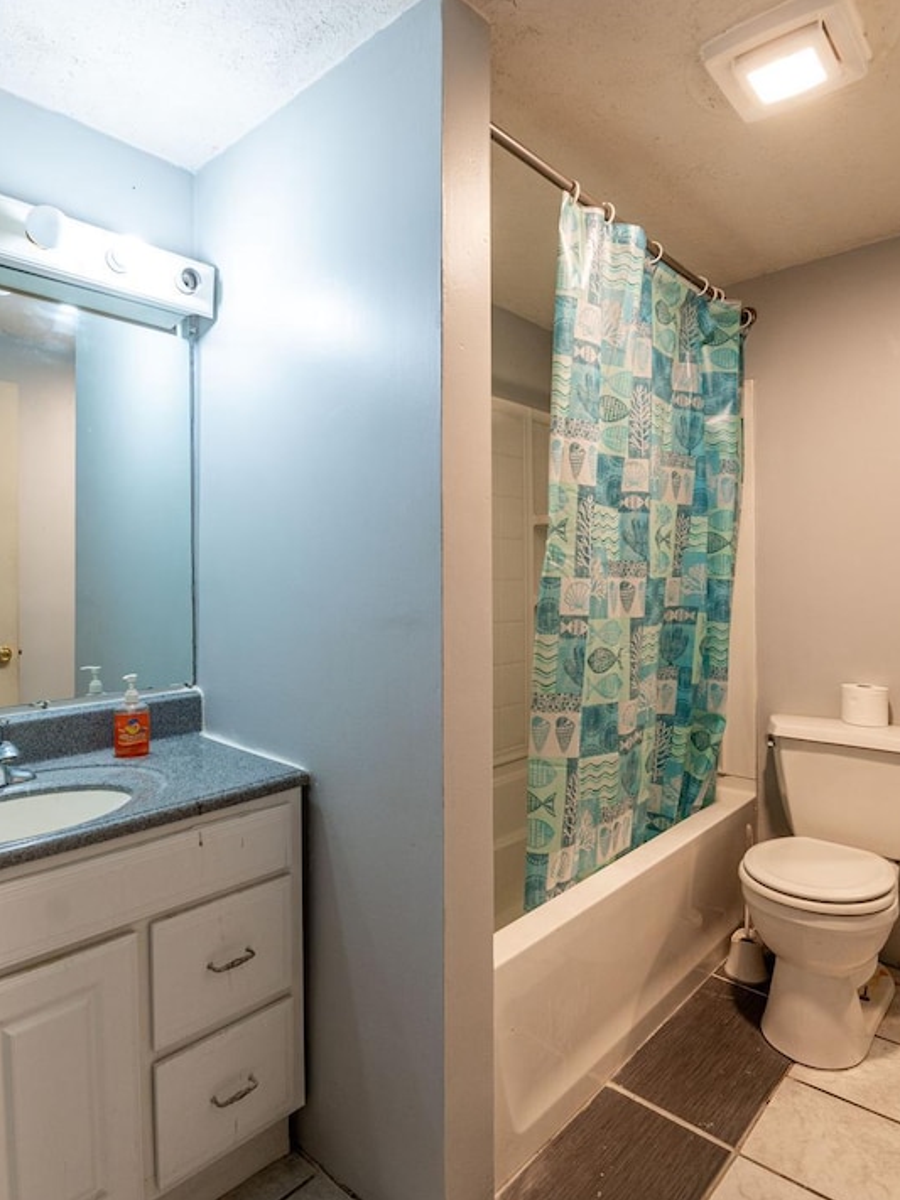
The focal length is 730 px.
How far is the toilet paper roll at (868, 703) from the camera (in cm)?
226.4
